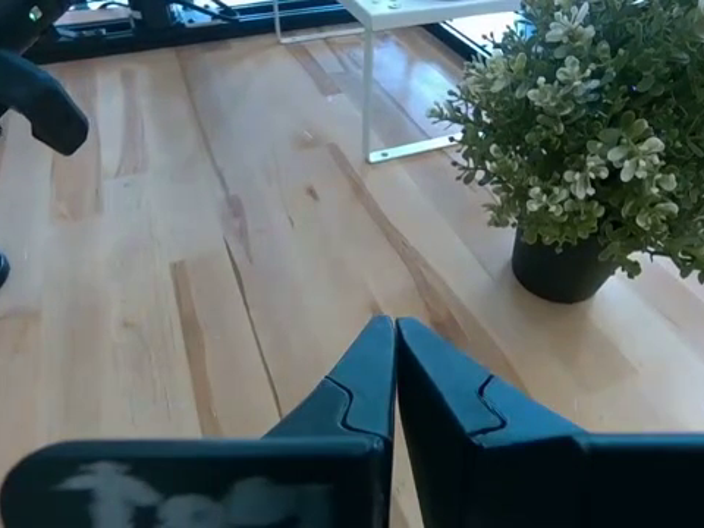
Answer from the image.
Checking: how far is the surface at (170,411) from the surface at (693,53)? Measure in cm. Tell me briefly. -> The surface at (170,411) and the surface at (693,53) are 31.2cm apart.
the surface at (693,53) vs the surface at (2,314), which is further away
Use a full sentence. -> Between the surface at (693,53) and the surface at (2,314), the more distant from the lens is the surface at (2,314).
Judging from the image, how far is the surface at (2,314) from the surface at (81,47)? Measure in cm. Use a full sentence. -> The distance separating the surface at (2,314) and the surface at (81,47) is roughly 42.6cm.
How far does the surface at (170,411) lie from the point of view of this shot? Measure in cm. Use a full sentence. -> Relative to the camera, the surface at (170,411) sits at a depth of 28.0cm.
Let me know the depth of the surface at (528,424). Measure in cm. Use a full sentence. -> The photo places the surface at (528,424) at a depth of 6.1cm.
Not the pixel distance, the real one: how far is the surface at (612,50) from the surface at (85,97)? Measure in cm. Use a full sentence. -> Measured in 3D, the distance from the surface at (612,50) to the surface at (85,97) is 54.0cm.
